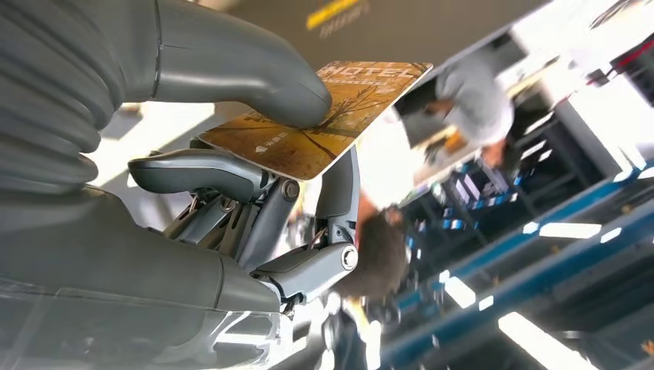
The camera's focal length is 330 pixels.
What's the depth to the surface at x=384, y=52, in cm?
approximately 33.7 centimeters
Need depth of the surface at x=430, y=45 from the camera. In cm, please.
approximately 32.4 centimeters
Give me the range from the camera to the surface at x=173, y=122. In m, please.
approximately 0.587 meters
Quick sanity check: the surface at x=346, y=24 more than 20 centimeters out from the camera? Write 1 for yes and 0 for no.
1
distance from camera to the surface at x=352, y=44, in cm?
approximately 35.1 centimeters
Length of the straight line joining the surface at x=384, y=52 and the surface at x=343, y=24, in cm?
approximately 6.5 centimeters
